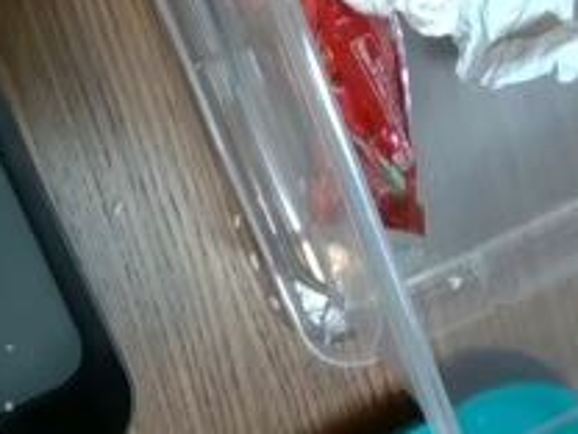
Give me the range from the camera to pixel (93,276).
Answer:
29 cm
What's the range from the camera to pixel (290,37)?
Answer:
19 cm
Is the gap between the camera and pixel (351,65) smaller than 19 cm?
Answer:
Nope
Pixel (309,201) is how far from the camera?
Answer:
30 cm
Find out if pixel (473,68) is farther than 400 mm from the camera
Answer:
Nope
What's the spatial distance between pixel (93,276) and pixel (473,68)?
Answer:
14 cm
